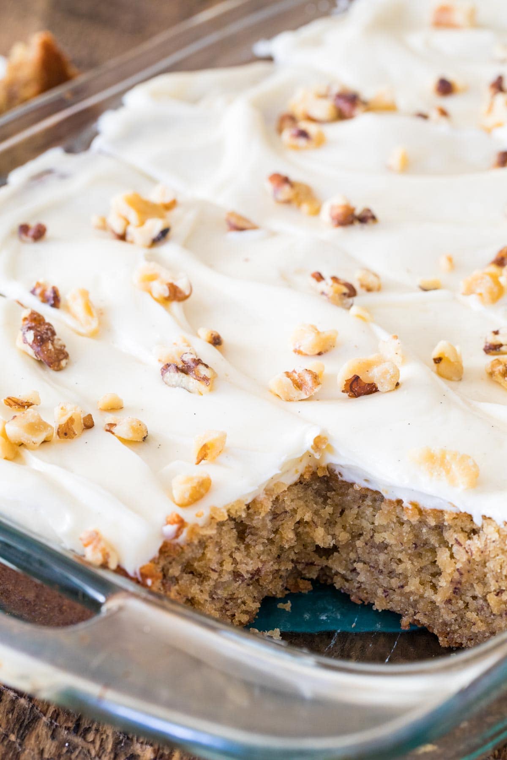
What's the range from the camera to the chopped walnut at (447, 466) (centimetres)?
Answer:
29.2 cm
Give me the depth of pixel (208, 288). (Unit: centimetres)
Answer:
34.7 cm
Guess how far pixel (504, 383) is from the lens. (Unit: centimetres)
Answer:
31.8 cm
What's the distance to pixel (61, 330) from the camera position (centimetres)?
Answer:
33.3 cm
